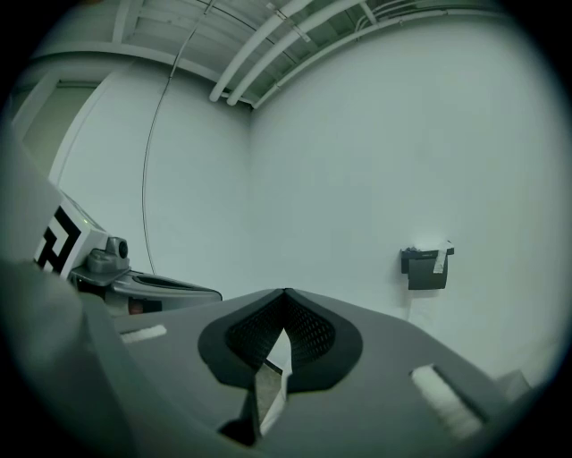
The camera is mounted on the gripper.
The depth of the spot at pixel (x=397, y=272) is 42 cm.
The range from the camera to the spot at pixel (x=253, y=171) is 109 cm.
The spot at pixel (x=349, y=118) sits 54 cm from the camera.
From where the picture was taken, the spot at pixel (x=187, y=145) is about 76 cm away.
